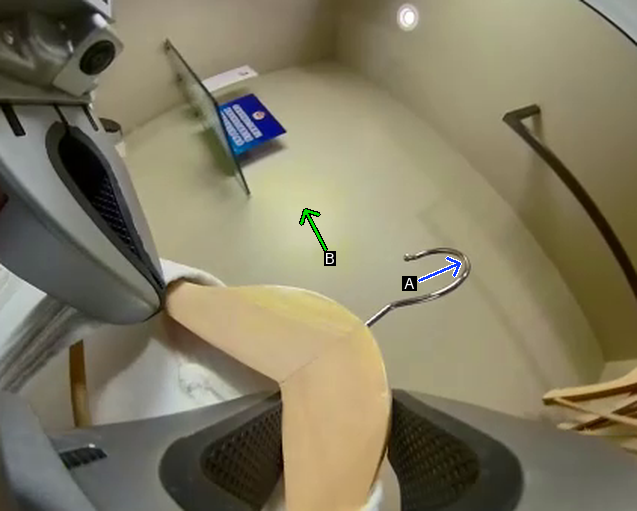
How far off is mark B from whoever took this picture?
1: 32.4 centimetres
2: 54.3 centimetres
2
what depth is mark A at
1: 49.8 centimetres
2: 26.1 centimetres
1
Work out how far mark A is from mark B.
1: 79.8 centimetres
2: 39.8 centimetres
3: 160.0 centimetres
2
